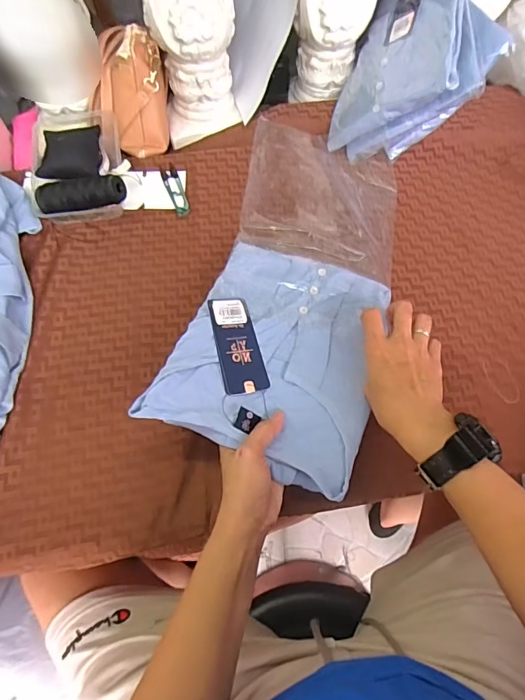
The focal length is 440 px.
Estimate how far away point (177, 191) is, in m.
0.65
